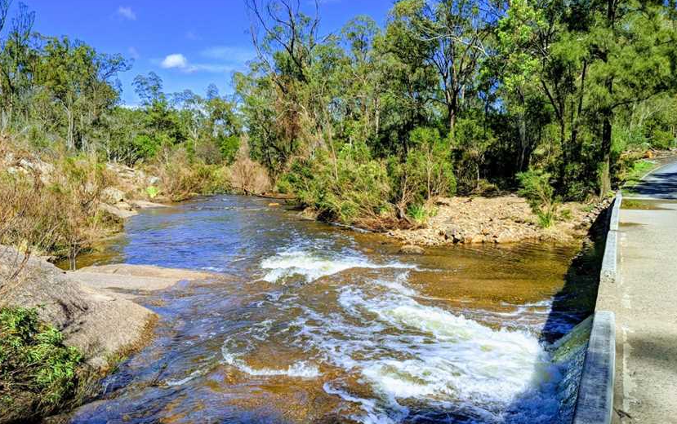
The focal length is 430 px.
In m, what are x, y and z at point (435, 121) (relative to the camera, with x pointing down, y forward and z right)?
(-6.24, 29.36, 6.66)

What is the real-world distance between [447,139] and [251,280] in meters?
17.8

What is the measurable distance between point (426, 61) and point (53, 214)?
2266 centimetres

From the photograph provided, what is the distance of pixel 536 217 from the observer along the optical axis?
637 inches

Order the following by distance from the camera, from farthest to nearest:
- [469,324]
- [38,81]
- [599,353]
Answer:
[38,81]
[469,324]
[599,353]

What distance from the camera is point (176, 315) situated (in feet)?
27.1

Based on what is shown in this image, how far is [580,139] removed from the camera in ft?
66.0

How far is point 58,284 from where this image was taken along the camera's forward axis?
6.22 meters

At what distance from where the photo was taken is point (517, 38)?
17.7m

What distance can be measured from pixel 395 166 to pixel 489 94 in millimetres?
13843

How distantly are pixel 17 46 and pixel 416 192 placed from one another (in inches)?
1758

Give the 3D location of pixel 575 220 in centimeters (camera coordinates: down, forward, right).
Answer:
(32, 1600, 888)

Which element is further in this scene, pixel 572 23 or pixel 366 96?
pixel 366 96

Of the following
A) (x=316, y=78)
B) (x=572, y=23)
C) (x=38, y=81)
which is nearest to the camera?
(x=572, y=23)

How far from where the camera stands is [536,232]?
1489cm

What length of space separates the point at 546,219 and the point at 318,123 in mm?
16270

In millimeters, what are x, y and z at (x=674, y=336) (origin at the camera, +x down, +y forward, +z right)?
(1308, 4466, 3533)

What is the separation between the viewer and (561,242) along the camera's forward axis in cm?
1402

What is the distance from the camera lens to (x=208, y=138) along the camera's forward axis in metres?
70.6

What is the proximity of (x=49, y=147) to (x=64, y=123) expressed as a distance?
126 ft

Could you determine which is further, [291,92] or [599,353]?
[291,92]

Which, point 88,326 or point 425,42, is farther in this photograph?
point 425,42

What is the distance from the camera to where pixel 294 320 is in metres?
8.11
